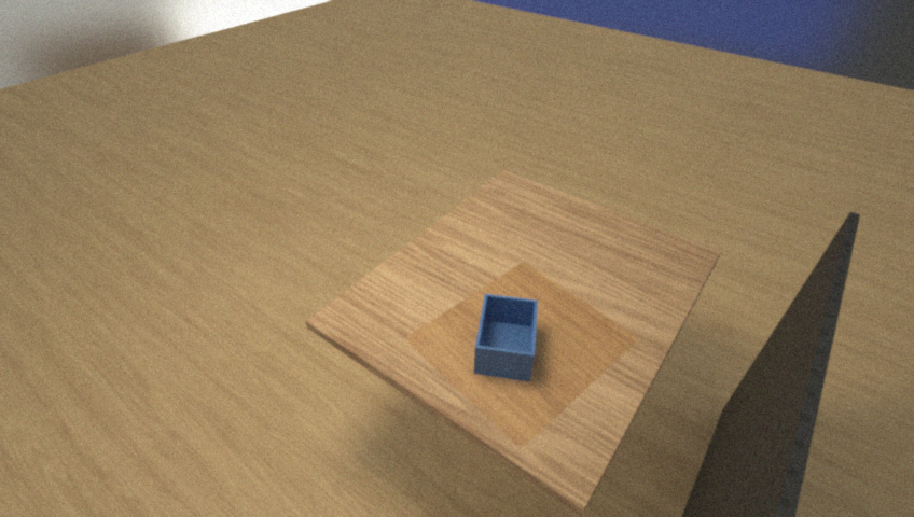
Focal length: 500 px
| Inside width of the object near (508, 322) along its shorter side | 10.8 cm |
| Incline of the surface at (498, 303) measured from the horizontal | 89 deg |
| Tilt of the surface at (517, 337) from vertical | 90 deg |
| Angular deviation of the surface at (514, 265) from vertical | 90 deg |
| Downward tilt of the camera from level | 41 deg |
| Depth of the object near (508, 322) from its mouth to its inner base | 8.3 cm |
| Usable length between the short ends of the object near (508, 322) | 14.5 cm |
